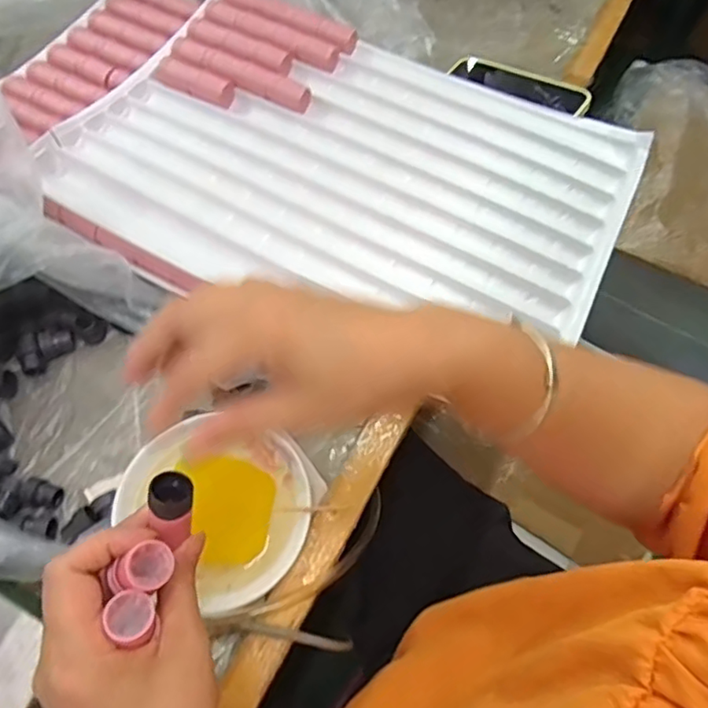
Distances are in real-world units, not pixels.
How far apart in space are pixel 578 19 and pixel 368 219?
1.372 ft

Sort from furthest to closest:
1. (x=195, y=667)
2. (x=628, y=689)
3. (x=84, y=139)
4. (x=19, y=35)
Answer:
(x=19, y=35), (x=84, y=139), (x=195, y=667), (x=628, y=689)

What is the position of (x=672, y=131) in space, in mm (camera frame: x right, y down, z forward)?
(477, -332, 879)

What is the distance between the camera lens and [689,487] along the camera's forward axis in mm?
298

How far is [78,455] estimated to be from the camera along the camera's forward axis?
0.450 m

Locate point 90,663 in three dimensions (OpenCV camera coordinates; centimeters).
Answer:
(-10.8, 12.6, 24.0)

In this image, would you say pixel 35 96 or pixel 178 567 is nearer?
pixel 178 567

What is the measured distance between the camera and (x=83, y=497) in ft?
1.437

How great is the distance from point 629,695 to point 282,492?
0.860 feet

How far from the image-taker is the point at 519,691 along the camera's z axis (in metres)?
0.313

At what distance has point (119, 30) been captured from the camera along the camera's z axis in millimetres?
584

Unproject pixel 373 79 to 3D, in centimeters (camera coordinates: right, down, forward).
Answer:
(1.8, -26.2, 56.1)

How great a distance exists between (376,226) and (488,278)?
100mm

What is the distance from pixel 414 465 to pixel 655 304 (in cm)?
55.0

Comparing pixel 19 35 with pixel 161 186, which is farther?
pixel 19 35

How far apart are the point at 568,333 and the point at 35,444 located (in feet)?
1.389

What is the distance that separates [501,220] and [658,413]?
24.7 cm

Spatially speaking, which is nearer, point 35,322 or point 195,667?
point 195,667

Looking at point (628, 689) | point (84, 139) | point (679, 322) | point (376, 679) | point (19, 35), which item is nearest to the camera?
point (628, 689)

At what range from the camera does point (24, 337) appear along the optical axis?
47.4cm

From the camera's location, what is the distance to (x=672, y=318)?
907mm

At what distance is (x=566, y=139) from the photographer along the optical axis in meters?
0.537

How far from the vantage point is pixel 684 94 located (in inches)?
36.47
